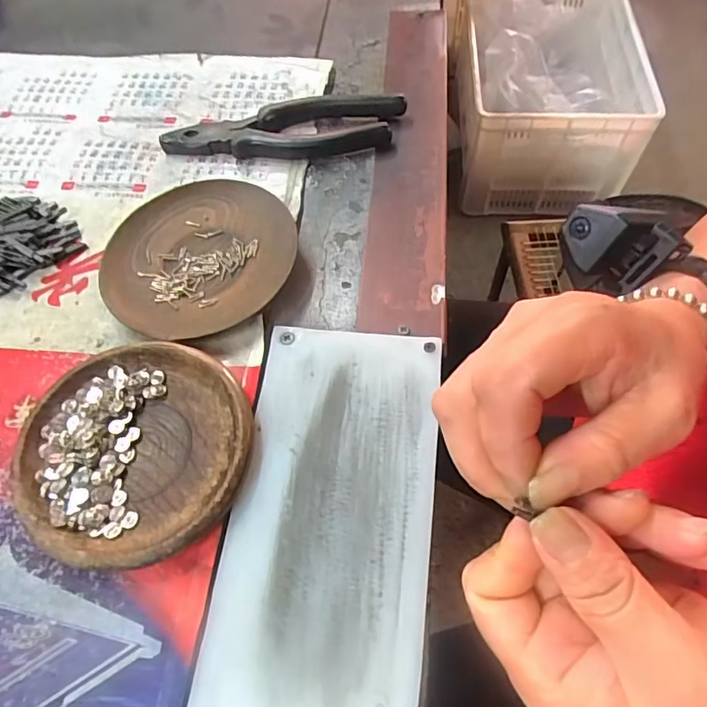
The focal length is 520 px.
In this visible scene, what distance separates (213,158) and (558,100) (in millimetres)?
921

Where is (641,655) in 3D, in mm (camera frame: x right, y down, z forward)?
(81, 85, 143)

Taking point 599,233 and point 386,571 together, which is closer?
point 386,571

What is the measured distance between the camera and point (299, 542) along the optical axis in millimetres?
233

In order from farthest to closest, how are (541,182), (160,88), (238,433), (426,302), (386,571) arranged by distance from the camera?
(541,182) → (160,88) → (426,302) → (238,433) → (386,571)

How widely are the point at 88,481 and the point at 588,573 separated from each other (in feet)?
0.719

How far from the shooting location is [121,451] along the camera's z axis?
0.855 feet

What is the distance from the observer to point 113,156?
38.1 centimetres

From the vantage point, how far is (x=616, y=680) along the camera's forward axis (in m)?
0.152

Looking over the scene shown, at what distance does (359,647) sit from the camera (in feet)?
0.695

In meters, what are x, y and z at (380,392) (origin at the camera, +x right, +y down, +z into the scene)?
(0.014, 0.020, 0.267)

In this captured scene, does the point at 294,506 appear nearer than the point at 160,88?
Yes

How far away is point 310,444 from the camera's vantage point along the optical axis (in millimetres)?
256

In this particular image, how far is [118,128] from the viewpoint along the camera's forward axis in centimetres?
39.6

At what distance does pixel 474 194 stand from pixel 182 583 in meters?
1.062

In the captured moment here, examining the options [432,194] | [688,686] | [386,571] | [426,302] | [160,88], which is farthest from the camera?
[160,88]

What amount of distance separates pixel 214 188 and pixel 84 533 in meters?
0.217

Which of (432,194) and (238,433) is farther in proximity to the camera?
(432,194)

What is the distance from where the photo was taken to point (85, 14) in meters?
0.487

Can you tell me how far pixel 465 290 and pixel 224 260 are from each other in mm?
894

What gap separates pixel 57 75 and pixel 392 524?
44.9 centimetres

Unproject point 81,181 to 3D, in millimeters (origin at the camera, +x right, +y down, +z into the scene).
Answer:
(-192, -121, 370)

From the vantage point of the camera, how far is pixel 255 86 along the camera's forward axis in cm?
40.7
